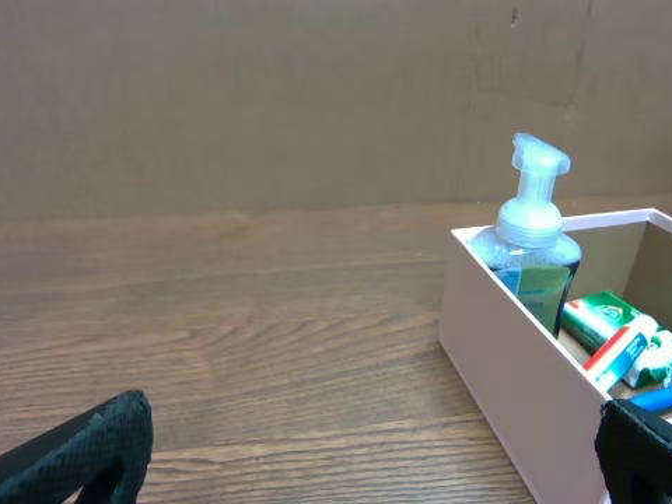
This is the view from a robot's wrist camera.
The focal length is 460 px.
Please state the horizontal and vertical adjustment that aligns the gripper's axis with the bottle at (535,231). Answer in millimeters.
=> right 103, down 46
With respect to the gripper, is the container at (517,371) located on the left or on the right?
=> right
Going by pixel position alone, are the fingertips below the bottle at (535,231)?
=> yes
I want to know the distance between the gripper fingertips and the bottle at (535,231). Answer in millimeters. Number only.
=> 232
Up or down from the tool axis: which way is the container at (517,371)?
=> down
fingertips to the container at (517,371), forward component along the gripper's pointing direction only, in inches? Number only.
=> 5.2
